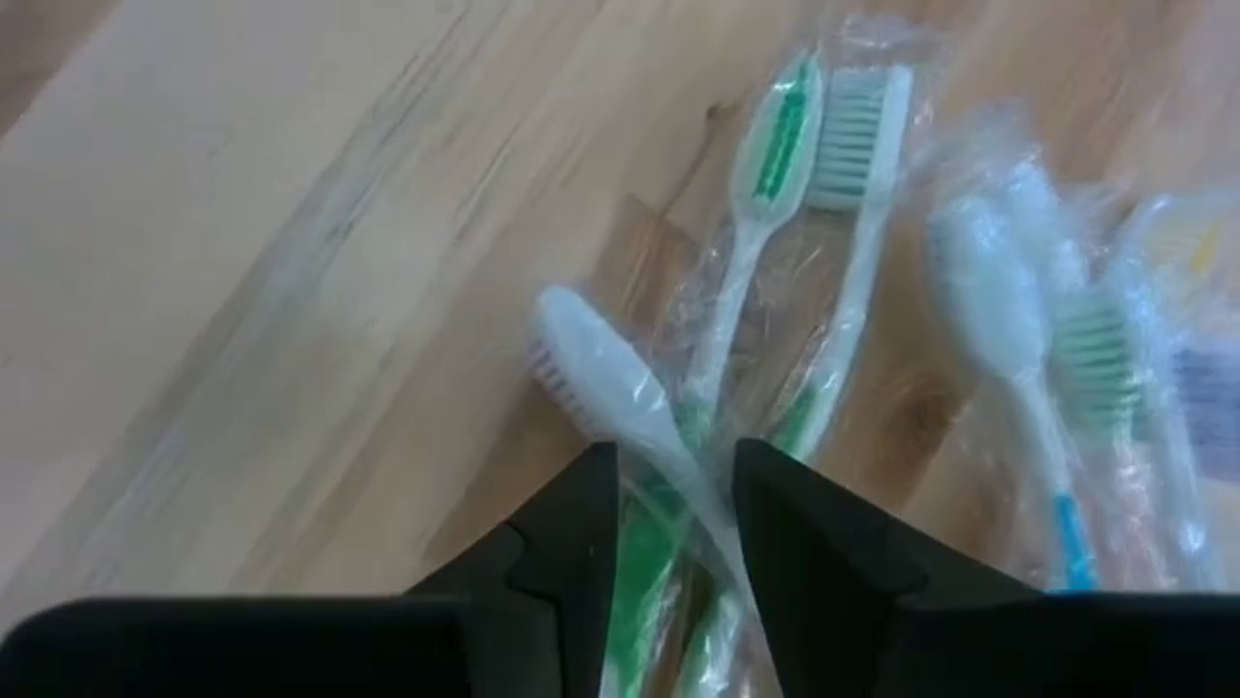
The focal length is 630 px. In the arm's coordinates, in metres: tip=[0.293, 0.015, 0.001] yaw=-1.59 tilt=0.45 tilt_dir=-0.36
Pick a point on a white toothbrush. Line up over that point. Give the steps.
White toothbrush: pixel (772, 167)
Where the gripper would land: (677, 462)
Offset right in the picture: about 0.018 m
Offset up in the picture: about 0.054 m
Picture right, in the arm's axes = (cos(yaw), sin(yaw)) = (cos(-1.59), sin(-1.59)) = (-0.019, -1.000)
Picture up, in the arm's axes = (-sin(yaw), cos(yaw)) = (1.000, -0.019)
Move = offset right * picture right + offset up * picture up = 0.018 * (-0.019, -1.000) + 0.054 * (1.000, -0.019) = (0.054, -0.019) m
Target = tip + move = (0.293, 0.015) + (0.054, -0.019) = (0.347, -0.004) m
Distance to move = sqrt(0.054^2 + (-0.019)^2) = 0.057 m
Lined up to begin with (within 0.02 m)? 0.057 >= 0.02, so no
